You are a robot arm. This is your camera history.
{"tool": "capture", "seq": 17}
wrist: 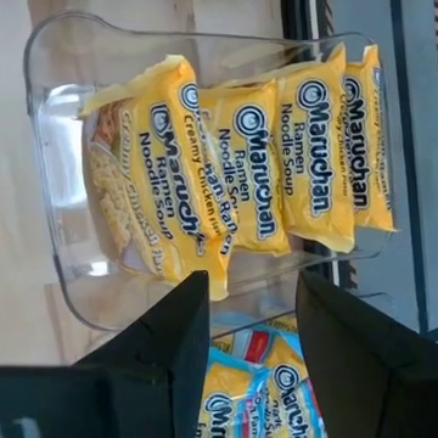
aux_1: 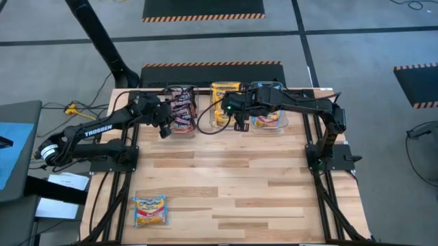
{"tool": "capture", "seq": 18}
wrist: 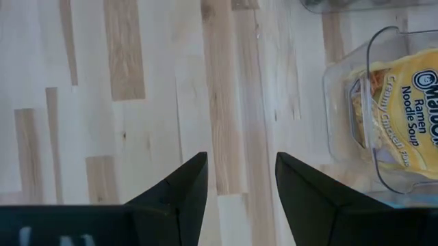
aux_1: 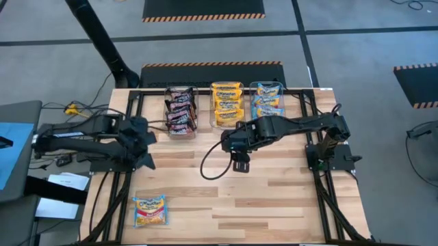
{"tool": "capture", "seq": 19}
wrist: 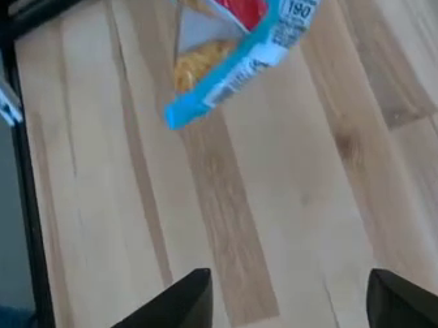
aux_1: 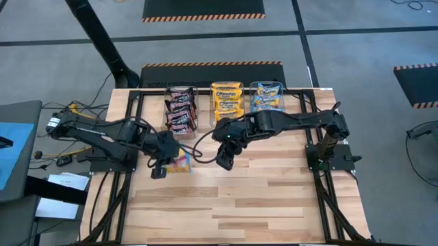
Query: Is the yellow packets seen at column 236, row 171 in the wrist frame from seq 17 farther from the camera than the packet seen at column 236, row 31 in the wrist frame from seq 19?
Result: yes
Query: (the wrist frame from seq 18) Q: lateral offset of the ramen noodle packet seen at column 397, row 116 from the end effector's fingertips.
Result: 7.8 inches to the right
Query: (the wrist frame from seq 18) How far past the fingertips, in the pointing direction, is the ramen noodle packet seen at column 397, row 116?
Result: 5.9 inches
